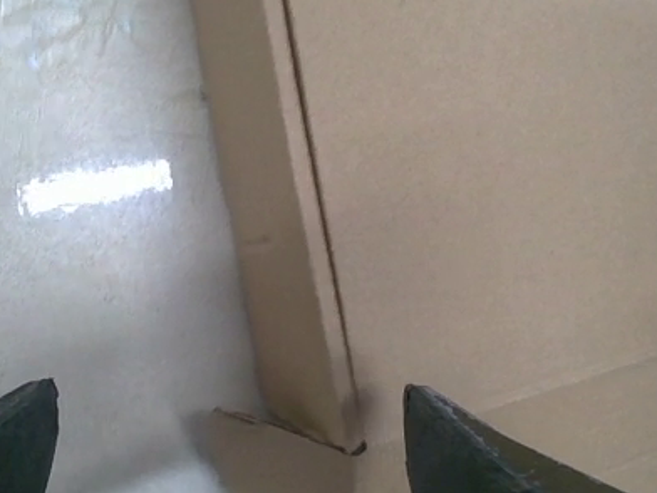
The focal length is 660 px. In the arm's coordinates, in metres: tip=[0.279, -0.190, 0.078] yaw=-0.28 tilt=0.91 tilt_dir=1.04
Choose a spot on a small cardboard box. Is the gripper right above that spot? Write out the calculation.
Small cardboard box: at (500, 101)
Spot straight below the gripper: (175, 373)
Offset right in the picture ≈ 0.073 m
Offset up in the picture ≈ 0.076 m
Picture right, in the arm's axes = (cos(yaw), sin(yaw)) = (cos(-0.28), sin(-0.28)) = (0.961, -0.276)
Picture up, in the arm's axes = (-sin(yaw), cos(yaw)) = (0.276, 0.961)
Move = offset right × picture right + offset up × picture up = 0.073 × (0.961, -0.276) + 0.076 × (0.276, 0.961) = (0.091, 0.053) m
Goal = tip + move = (0.279, -0.190) + (0.091, 0.053) = (0.370, -0.137) m
Length of the move = √(0.091² + 0.053²) = 0.105 m
Lined up (within 0.02 m)? 0.105 ≥ 0.02, so no
